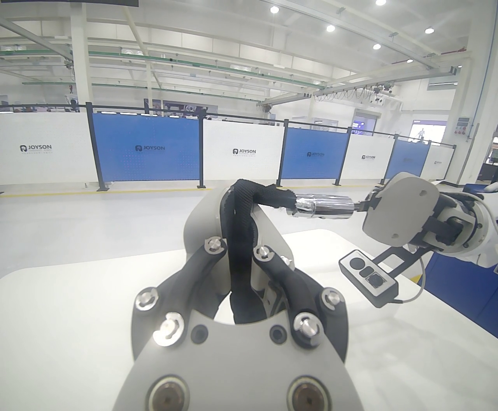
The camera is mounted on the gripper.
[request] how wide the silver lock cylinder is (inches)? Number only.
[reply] 0.7
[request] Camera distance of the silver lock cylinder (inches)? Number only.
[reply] 5.6
